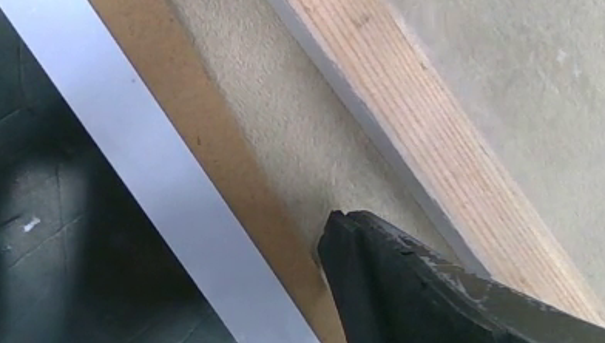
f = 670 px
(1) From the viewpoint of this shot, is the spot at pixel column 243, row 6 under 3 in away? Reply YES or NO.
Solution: NO
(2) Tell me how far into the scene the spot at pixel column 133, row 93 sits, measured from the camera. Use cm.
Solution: 14.2 cm
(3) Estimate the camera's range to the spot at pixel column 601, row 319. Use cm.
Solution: 18.2 cm
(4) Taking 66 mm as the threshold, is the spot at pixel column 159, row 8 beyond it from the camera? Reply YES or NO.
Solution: YES
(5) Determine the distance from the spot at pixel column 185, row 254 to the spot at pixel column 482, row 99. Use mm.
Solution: 78 mm
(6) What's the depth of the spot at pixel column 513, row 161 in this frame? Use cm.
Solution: 16.8 cm
